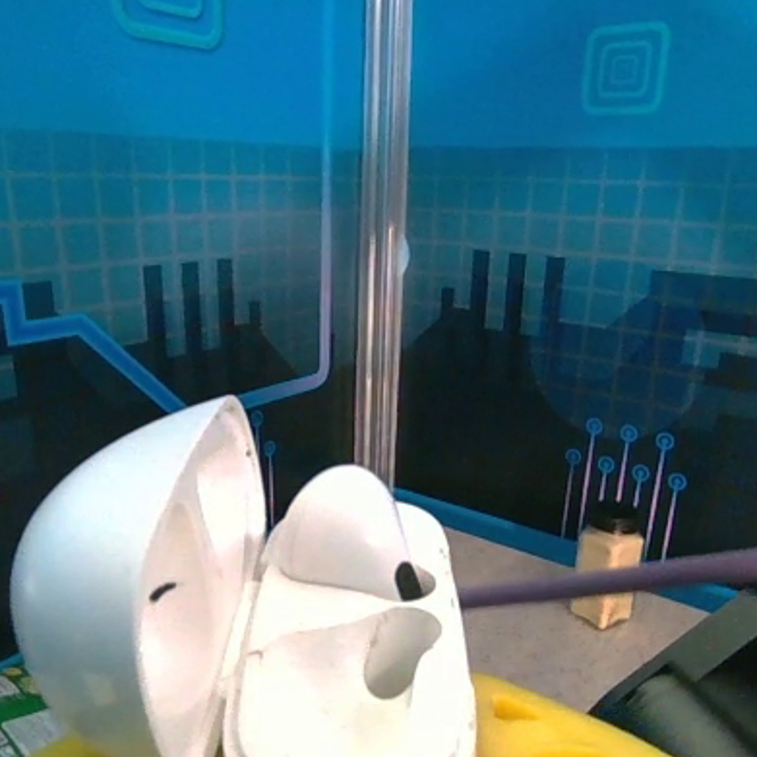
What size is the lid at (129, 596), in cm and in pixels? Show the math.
Physical span ≈ 3.0 cm
Endpoints: (95, 747), (170, 415)
Span in pixels = √((170 − 95)² + (747 − 415)²) = 340 px
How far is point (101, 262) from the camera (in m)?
0.62
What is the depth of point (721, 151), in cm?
65.9
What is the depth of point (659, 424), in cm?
75.2
